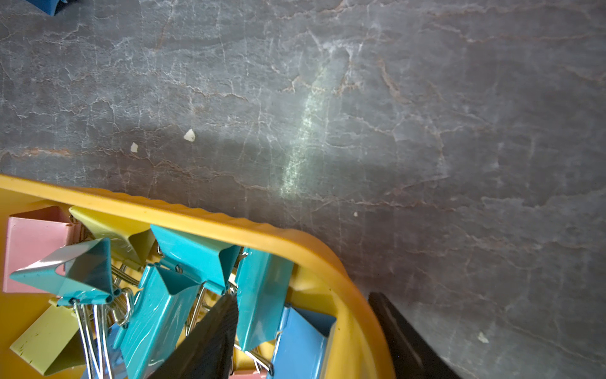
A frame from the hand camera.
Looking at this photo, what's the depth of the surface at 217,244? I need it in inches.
4.5 inches
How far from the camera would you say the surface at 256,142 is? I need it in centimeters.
14.9 centimeters
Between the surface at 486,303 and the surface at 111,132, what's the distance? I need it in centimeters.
28.5 centimeters
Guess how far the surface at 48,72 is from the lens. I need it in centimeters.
18.3 centimeters
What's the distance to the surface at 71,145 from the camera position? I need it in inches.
7.1 inches
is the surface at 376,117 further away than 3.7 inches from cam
yes
